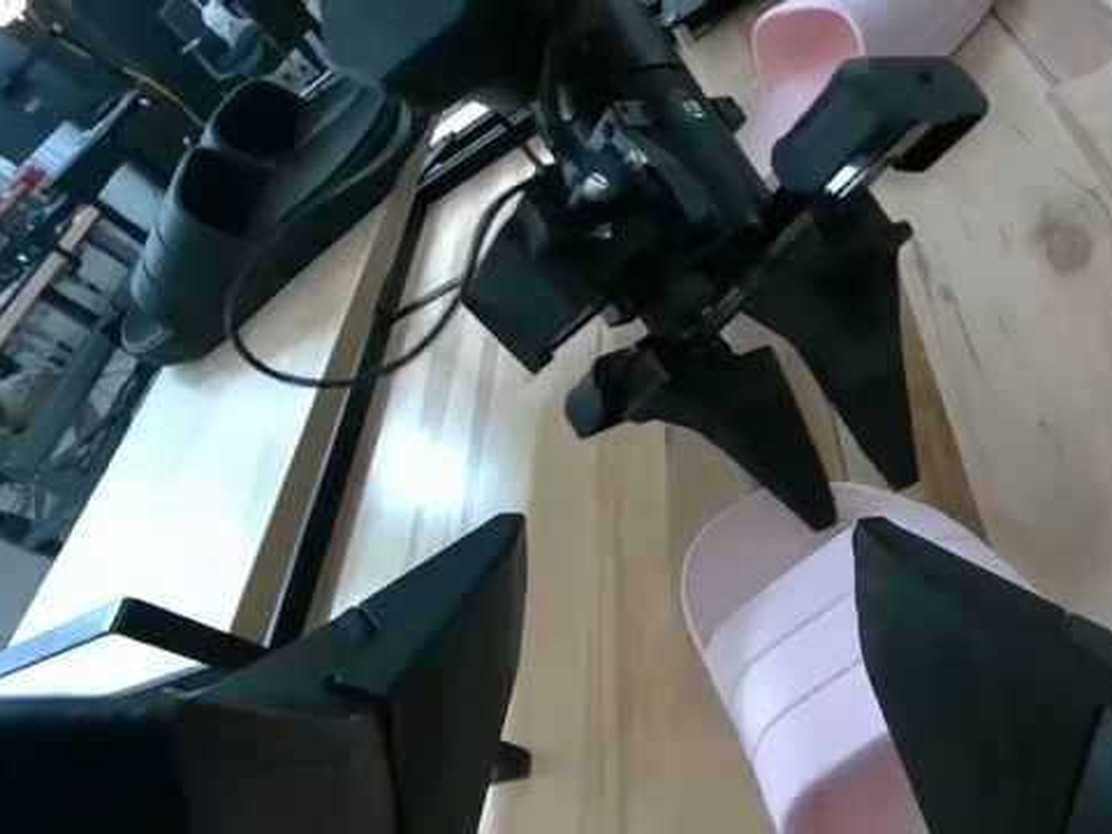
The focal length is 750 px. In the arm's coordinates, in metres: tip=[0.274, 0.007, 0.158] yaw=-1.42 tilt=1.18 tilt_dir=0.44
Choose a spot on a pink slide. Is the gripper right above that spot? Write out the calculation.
Pink slide: pixel (791, 730)
Spot straight below the gripper: (1018, 825)
Offset right in the picture ≈ -0.039 m
Offset up in the picture ≈ 0.016 m
Picture right, in the arm's axes = (cos(yaw), sin(yaw)) = (cos(-1.42), sin(-1.42)) = (0.150, -0.989)
Picture up, in the arm's axes = (-sin(yaw), cos(yaw)) = (0.989, 0.150)
Move = offset right · picture right + offset up · picture up = -0.039 · (0.150, -0.989) + 0.016 · (0.989, 0.150) = (0.010, 0.041) m
New position = tip + move = (0.274, 0.007) + (0.010, 0.041) = (0.284, 0.048) m
Distance to move = √(0.010² + 0.041²) = 0.042 m
Lined up (within 0.02 m)? 0.042 ≥ 0.02, so no
